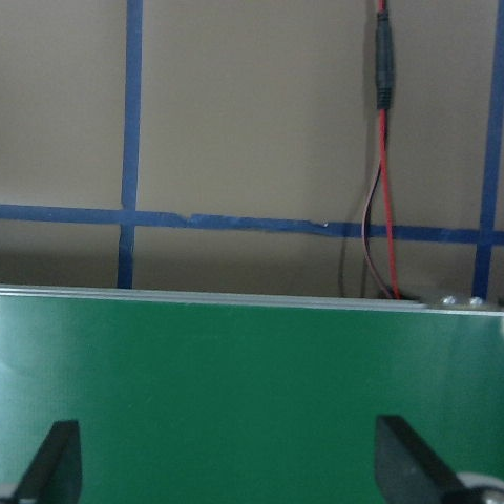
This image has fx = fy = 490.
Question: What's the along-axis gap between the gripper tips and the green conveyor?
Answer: ~0.101 metres

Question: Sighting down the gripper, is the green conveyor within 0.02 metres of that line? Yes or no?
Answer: No

